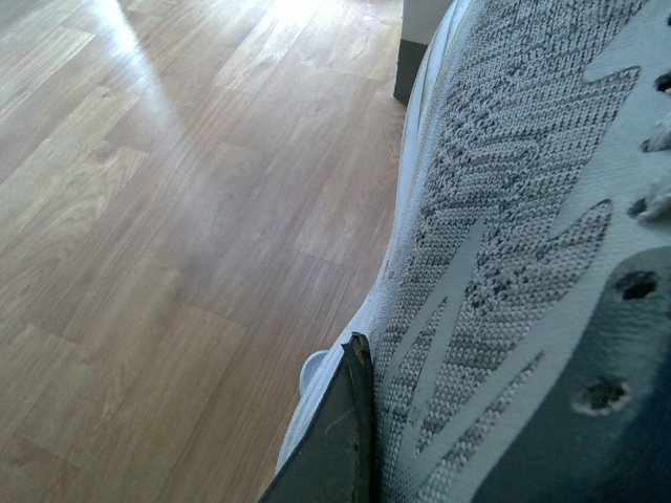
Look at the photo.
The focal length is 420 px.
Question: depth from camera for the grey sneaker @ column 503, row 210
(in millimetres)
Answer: About 78 millimetres from the camera.

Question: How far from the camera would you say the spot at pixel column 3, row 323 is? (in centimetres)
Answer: Roughly 59.4 centimetres.

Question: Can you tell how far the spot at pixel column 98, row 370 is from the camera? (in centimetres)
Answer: Somewhere near 55.3 centimetres.

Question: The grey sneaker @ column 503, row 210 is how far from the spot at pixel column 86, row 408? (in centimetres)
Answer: I get 60.7 centimetres.

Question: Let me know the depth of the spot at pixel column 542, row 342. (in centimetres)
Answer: Its depth is about 6.2 centimetres.

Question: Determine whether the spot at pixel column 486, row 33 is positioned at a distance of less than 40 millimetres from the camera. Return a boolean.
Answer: False

